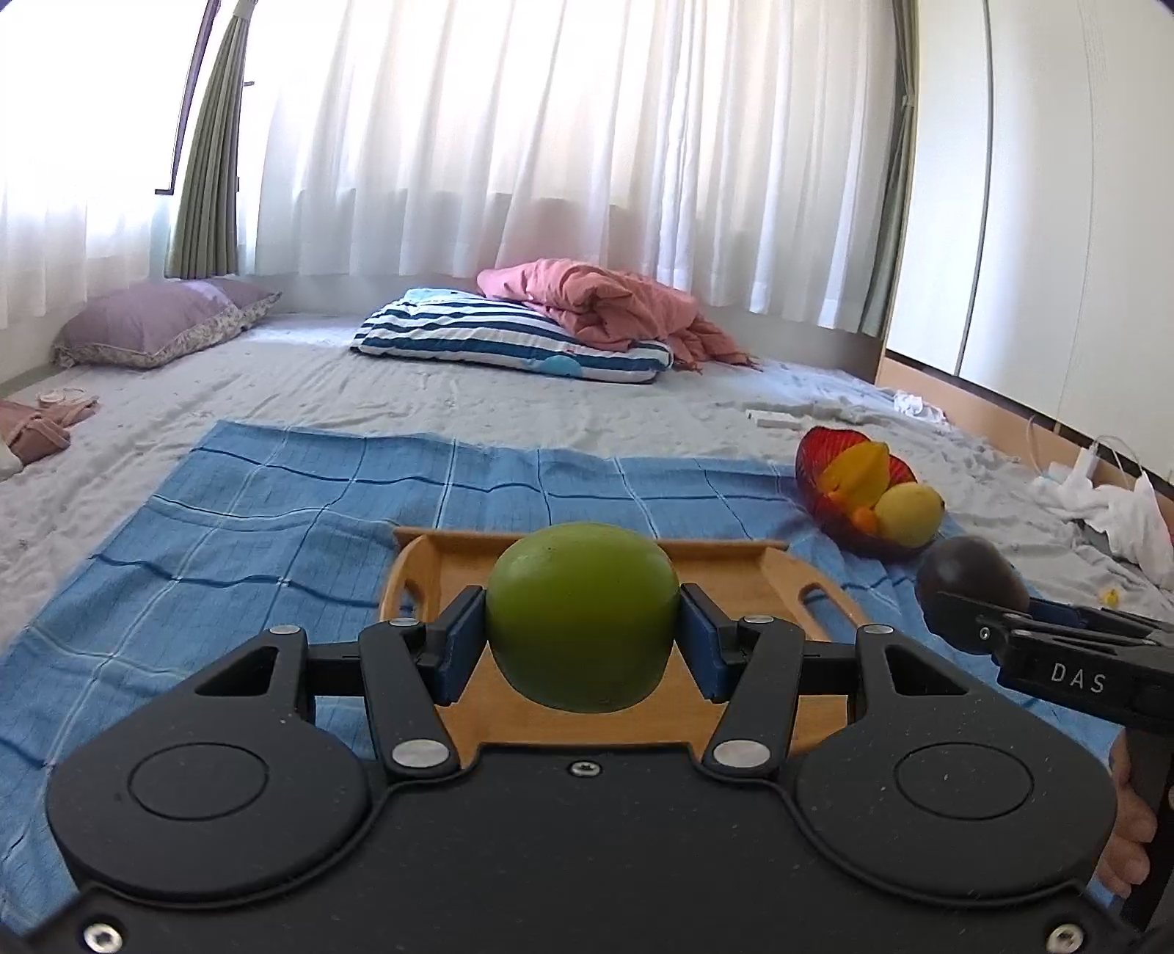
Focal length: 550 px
Question: Find the green round fruit. Give the pixel, then the depth in cm. Not visible? Then just say "null".
Answer: (580, 616), 12cm

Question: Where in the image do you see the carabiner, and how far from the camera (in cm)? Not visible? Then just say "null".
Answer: null

Question: Locate the wooden tray with one point. Not visible? Then just say "null".
Answer: (734, 573)

Question: Point to a blue checked cloth, then give the depth in cm. Not visible? Then just say "null".
Answer: (257, 514), 44cm

